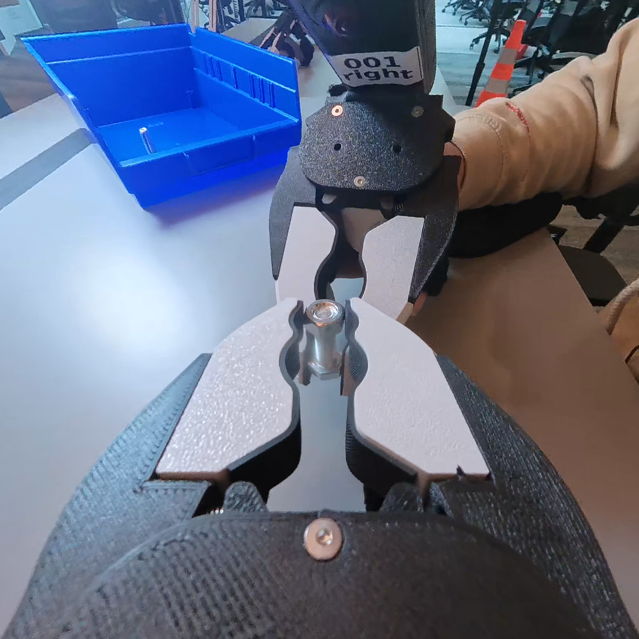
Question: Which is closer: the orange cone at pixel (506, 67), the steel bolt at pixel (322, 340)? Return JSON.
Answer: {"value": "steel bolt"}

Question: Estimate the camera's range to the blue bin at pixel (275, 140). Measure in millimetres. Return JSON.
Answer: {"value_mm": 368}

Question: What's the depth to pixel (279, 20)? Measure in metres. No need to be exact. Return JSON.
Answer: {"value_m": 0.82}

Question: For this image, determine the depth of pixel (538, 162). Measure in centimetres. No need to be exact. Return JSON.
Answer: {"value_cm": 27}

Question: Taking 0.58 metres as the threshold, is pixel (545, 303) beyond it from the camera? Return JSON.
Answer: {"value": false}

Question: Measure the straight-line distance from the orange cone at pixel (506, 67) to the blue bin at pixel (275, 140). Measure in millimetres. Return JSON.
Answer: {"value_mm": 2011}

